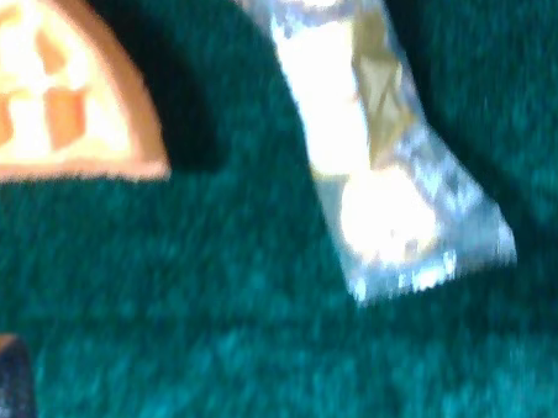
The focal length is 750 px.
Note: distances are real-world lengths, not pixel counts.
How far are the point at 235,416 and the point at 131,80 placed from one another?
0.424 feet

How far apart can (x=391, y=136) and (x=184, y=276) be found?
0.09m

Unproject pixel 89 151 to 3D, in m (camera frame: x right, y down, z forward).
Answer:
(-0.056, -0.017, 0.225)

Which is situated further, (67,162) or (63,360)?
(63,360)

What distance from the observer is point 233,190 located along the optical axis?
0.26 metres

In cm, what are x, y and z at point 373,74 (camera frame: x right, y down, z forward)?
(2.7, -3.9, 21.4)

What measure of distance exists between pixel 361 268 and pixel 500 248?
0.04 m

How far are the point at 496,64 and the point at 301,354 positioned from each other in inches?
4.74

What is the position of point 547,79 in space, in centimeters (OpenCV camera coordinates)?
(8.6, -4.2, 24.1)

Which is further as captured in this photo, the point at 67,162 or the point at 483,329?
the point at 483,329

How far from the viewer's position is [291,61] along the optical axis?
0.21m

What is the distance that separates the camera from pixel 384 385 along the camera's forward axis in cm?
27.2

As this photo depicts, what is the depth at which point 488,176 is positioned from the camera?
0.25m

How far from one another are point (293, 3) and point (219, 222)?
8.6 cm

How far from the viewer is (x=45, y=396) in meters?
0.28

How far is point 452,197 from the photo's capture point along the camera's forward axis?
0.22 m

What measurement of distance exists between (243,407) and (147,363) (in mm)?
39

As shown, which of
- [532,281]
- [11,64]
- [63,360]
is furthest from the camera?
[63,360]

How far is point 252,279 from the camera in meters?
0.27

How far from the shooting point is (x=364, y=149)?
21.6cm

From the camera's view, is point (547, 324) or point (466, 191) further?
point (547, 324)

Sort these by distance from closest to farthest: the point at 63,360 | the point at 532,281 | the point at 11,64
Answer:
1. the point at 11,64
2. the point at 532,281
3. the point at 63,360

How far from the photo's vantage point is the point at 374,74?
0.21 metres
